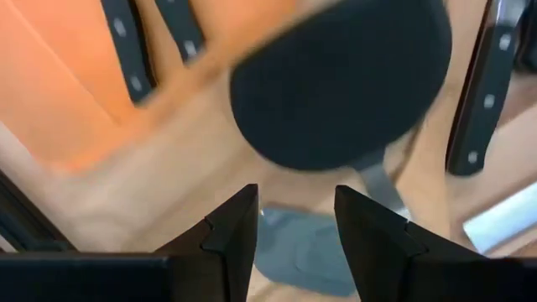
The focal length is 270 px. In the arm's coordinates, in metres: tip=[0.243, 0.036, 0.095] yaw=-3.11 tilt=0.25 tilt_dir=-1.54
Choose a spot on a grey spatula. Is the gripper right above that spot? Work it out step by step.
Grey spatula: pixel (306, 243)
Spot straight below the gripper: (285, 168)
Offset right in the image ~ 0.018 m
Offset up in the image ~ -0.063 m
Image right, in the arm's axes = (cos(yaw), sin(yaw)) = (cos(-3.11), sin(-3.11)) = (-1.000, -0.032)
Image up, in the arm's axes = (-sin(yaw), cos(yaw)) = (0.032, -1.000)
Move = offset right * image right + offset up * image up = 0.018 * (-1.000, -0.032) + (-0.063) * (0.032, -1.000) = (-0.020, 0.062) m
New position = tip + move = (0.243, 0.036) + (-0.020, 0.062) = (0.223, 0.098) m
Length of the move = sqrt((-0.020)**2 + 0.062**2) = 0.065 m
Lined up (within 0.02 m)? 0.065 >= 0.02, so no
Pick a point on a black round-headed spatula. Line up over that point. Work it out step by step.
Black round-headed spatula: pixel (344, 80)
Spot straight below the gripper: (285, 168)
Offset right in the image ~ 0.034 m
Offset up in the image ~ 0.057 m
Image right, in the arm's axes = (cos(yaw), sin(yaw)) = (cos(-3.11), sin(-3.11)) = (-1.000, -0.032)
Image up, in the arm's axes = (-sin(yaw), cos(yaw)) = (0.032, -1.000)
Move = offset right * image right + offset up * image up = 0.034 * (-1.000, -0.032) + 0.057 * (0.032, -1.000) = (-0.032, -0.058) m
New position = tip + move = (0.243, 0.036) + (-0.032, -0.058) = (0.211, -0.022) m
Length of the move = sqrt((-0.032)**2 + (-0.058)**2) = 0.066 m
Lined up before the move (within 0.02 m)? 0.066 >= 0.02, so no
